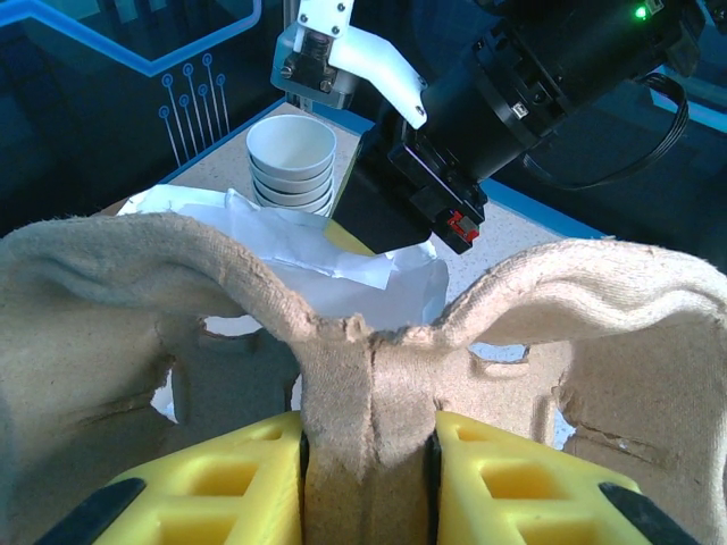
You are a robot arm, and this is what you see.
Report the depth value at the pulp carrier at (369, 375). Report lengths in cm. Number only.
7
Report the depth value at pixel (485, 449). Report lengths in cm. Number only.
7
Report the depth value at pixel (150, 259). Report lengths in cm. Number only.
8
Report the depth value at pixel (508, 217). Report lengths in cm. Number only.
69
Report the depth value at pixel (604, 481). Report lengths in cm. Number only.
6
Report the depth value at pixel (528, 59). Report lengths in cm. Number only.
19
